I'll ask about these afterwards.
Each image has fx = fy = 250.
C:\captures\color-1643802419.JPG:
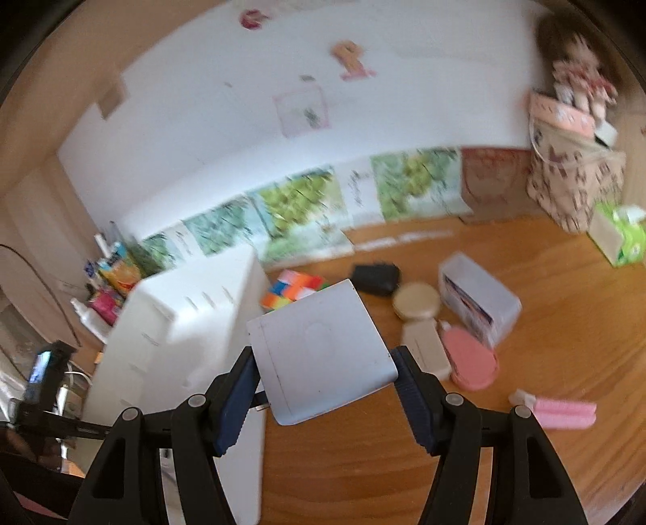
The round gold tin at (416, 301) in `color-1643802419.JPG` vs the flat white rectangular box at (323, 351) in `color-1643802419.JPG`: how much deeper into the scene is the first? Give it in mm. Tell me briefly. My estimate is 161 millimetres.
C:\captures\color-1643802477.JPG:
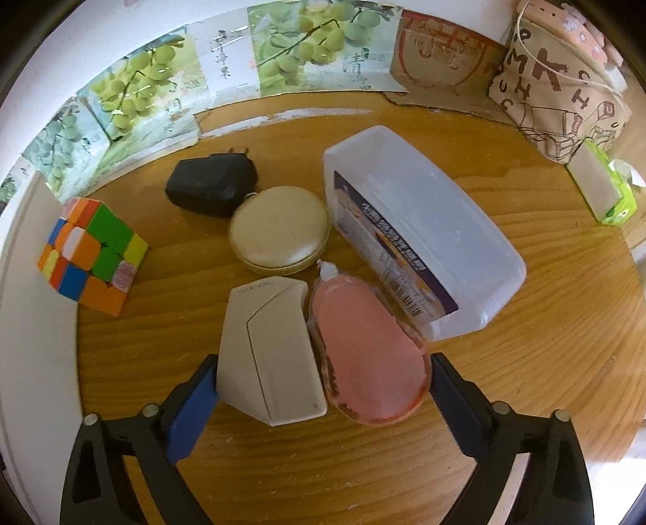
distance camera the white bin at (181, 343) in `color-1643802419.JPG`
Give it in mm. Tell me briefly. Roughly 336 millimetres from the viewpoint.
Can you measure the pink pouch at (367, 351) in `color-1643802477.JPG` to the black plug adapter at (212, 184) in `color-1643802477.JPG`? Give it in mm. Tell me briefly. About 123 millimetres apart.
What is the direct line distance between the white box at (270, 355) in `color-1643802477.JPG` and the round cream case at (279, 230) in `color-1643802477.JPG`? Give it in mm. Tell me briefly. Around 65 millimetres.
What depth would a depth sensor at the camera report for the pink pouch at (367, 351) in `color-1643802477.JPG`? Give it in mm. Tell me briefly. Roughly 96 millimetres from the viewpoint.
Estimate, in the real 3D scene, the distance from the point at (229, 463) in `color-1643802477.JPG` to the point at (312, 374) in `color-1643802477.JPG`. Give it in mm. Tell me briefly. They're about 75 millimetres apart.
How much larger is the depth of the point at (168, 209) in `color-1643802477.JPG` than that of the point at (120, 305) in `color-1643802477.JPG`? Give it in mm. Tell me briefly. By about 28 millimetres.
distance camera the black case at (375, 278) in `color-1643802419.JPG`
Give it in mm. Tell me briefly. Somewhere near 294 millimetres.
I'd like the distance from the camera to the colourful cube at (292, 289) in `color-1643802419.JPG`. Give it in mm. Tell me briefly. The camera is 271 millimetres from the colourful cube at (292, 289) in `color-1643802419.JPG`.
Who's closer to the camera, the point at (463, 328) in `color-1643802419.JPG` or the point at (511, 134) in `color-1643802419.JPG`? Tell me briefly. Looks like the point at (463, 328) in `color-1643802419.JPG`.
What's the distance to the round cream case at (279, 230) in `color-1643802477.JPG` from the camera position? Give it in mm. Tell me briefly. 125 millimetres, roughly.
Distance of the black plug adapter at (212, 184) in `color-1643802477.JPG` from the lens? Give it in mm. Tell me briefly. I'd estimate 127 millimetres.
